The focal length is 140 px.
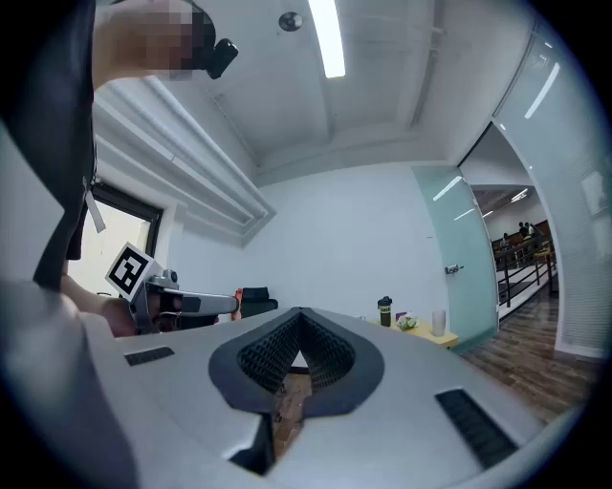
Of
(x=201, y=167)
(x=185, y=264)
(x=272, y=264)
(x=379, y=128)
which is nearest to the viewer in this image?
(x=201, y=167)

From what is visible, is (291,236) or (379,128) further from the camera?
(379,128)

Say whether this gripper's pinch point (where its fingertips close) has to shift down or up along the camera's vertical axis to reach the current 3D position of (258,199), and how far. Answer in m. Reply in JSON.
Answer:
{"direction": "up", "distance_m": 0.517}

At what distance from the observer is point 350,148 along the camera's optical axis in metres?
2.04

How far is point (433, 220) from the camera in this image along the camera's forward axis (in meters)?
1.37

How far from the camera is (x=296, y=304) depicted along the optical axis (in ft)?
5.07

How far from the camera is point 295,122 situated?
1873 mm

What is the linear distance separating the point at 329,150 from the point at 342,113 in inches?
25.77

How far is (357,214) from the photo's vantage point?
162.6 cm

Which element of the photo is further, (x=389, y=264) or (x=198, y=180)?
(x=389, y=264)

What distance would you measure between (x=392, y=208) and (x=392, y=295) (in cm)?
98.6

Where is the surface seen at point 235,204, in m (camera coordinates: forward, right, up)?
(1.566, -0.811, 0.423)

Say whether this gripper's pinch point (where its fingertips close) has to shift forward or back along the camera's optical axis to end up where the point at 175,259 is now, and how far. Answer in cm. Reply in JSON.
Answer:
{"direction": "forward", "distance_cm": 82.9}

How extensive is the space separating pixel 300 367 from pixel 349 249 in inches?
56.62

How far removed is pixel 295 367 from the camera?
131.3 centimetres

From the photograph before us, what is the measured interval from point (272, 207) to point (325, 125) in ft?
4.88

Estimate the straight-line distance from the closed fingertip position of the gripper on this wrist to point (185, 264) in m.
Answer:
1.44

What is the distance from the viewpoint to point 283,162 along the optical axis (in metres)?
2.25

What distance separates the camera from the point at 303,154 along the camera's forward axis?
2195 mm

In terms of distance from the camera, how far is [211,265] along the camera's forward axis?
4.442ft

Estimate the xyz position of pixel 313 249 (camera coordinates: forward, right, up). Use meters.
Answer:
(1.653, 0.092, -0.101)

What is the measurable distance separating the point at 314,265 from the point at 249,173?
5.870ft

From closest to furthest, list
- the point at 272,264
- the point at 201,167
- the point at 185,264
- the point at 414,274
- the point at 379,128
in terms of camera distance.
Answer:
the point at 201,167, the point at 185,264, the point at 414,274, the point at 272,264, the point at 379,128

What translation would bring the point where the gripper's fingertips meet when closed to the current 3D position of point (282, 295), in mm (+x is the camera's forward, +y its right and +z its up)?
(1501, -256, -584)

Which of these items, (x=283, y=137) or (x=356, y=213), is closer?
(x=356, y=213)

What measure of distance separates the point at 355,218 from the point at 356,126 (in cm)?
177.4

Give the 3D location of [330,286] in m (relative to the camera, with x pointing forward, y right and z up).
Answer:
(1.508, 0.273, -0.489)
